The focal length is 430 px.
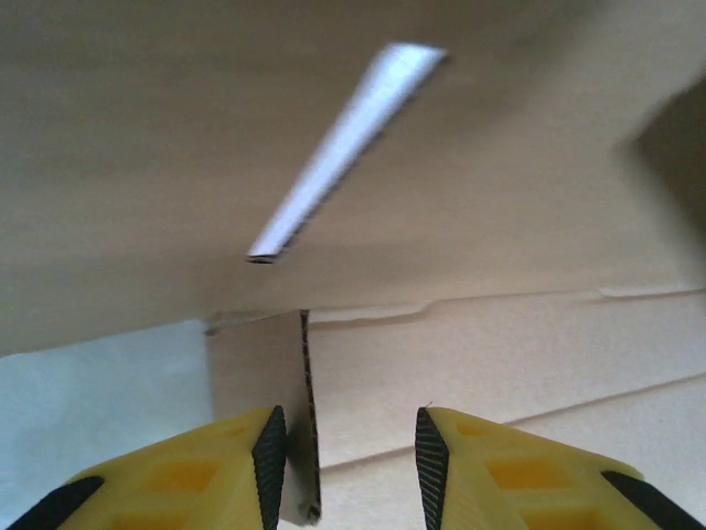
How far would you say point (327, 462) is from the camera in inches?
5.37

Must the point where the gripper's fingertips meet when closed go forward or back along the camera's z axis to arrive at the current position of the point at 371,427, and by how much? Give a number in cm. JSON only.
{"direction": "forward", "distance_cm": 5.2}

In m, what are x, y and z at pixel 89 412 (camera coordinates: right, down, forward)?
(-0.067, 0.038, 0.111)

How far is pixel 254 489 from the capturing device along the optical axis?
67 millimetres

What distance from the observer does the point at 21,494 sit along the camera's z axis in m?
0.103

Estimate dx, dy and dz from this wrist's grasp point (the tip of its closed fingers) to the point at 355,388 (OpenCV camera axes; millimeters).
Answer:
(2, 5, 51)

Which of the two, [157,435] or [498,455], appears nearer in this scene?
[498,455]

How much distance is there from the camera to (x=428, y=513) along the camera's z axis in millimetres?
84

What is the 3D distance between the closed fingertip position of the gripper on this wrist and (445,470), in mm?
28

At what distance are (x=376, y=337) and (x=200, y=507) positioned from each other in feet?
0.327

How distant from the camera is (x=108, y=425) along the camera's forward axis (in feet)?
0.370

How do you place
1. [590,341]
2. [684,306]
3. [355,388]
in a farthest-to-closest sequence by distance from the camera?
[684,306]
[590,341]
[355,388]

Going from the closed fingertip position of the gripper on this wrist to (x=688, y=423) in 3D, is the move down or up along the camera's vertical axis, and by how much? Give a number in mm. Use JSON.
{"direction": "down", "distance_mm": 46}

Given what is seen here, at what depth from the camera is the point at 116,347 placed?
0.380 ft

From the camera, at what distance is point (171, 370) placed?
4.76 inches

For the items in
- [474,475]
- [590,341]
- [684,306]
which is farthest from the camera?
[684,306]

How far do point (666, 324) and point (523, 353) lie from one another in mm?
107

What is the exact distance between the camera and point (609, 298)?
207 mm

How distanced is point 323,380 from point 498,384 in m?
0.075

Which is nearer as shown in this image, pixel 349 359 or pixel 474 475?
pixel 474 475

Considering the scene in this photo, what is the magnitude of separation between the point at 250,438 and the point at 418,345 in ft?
0.307

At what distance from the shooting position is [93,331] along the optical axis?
0.112m

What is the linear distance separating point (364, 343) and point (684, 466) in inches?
7.57

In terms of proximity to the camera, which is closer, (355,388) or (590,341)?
(355,388)

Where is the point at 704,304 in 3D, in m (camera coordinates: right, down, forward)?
(0.204, 0.022, 0.245)

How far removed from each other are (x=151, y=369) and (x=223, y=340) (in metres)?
0.020

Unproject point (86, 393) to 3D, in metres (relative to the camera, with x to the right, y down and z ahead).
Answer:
(-0.068, 0.033, 0.111)
